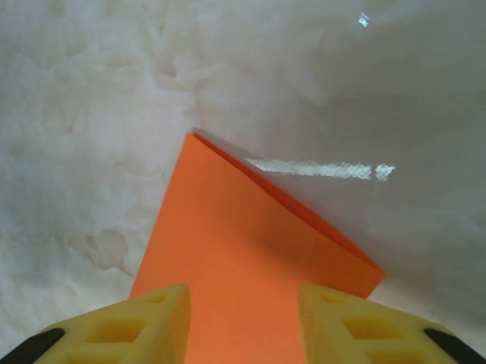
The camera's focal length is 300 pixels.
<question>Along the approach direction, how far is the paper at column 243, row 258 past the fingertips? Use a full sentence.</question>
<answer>For the fingertips to be even with the paper at column 243, row 258, the arm must advance 30 mm.</answer>
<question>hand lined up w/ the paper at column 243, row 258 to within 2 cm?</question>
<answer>Yes.</answer>
